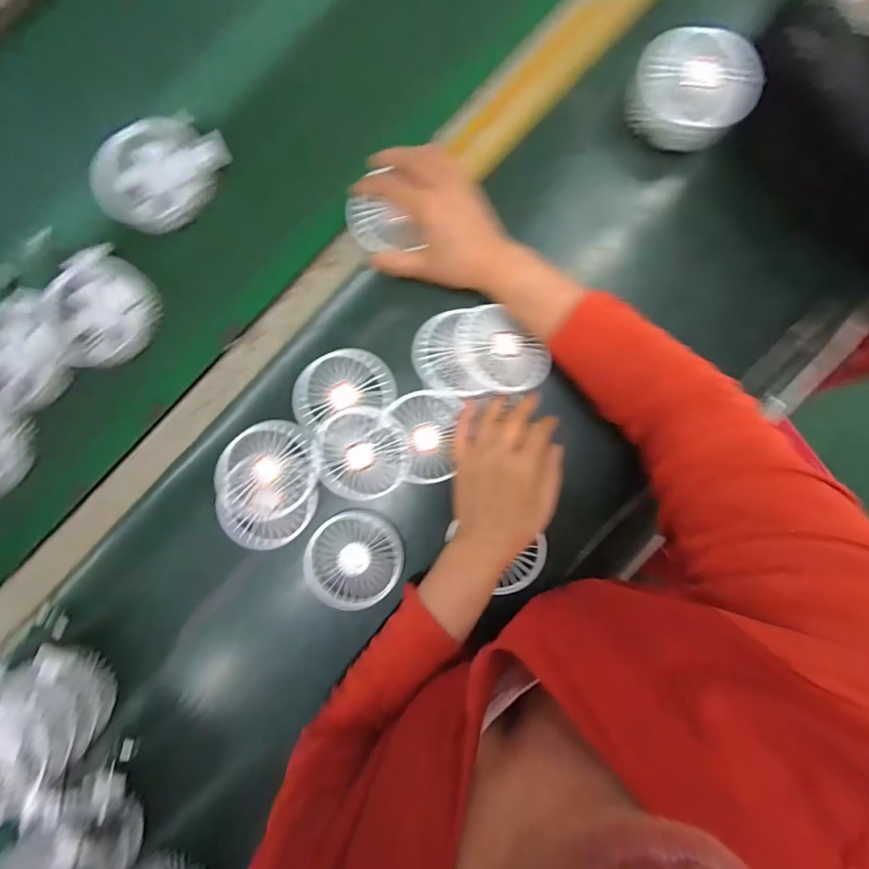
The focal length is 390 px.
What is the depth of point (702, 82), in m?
0.347
